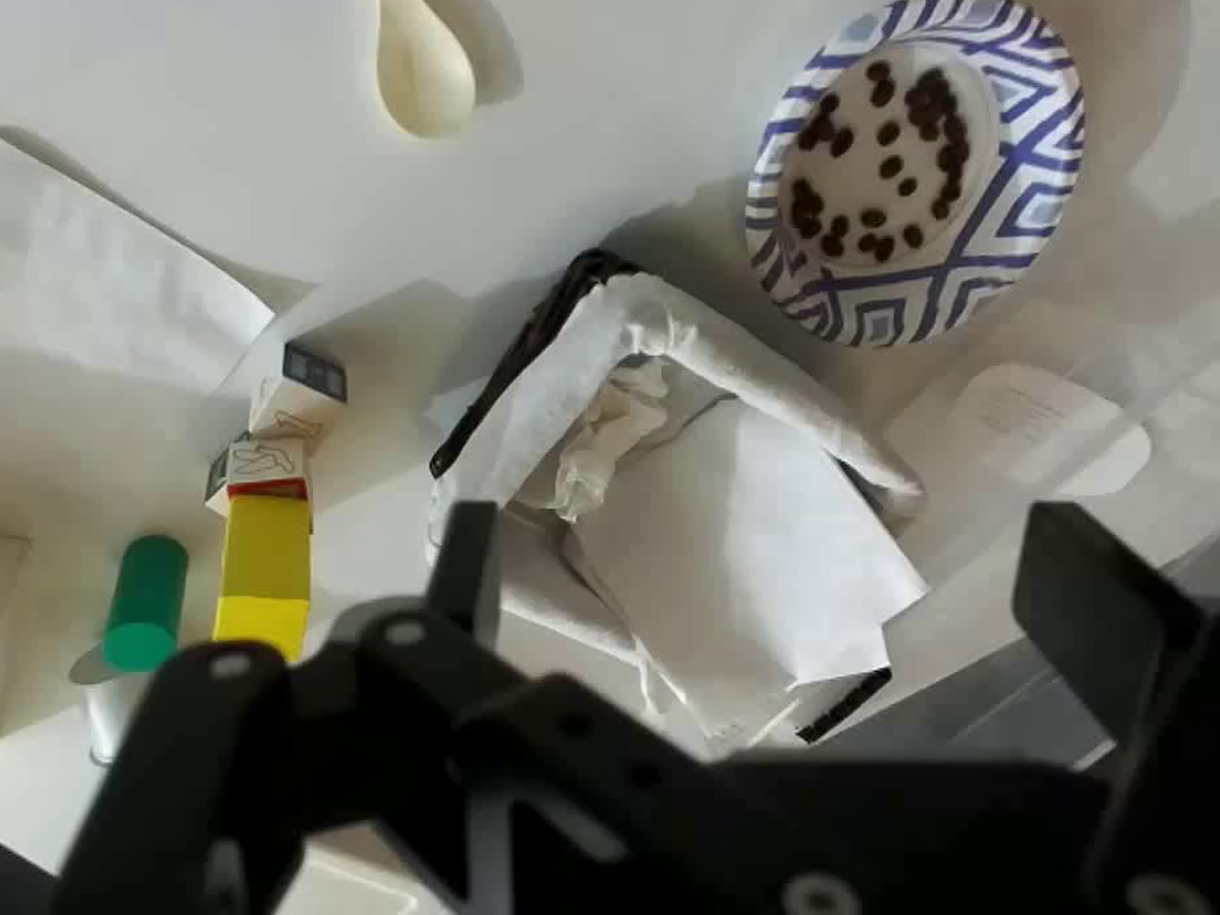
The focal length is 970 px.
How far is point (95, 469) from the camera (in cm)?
42.3
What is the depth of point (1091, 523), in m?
0.144
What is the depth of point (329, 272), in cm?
40.0
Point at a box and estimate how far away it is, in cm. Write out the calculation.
Position in the image: (299, 398)
Edges: (283, 436), (319, 355)
Size in pixels = √((319 - 283)² + (436 - 355)²) = 89 px
Actual size ≈ 3.8 cm
Depth = focal length × actual size / size in pixels = 970 × 3.8 / 89 = 41.4 cm
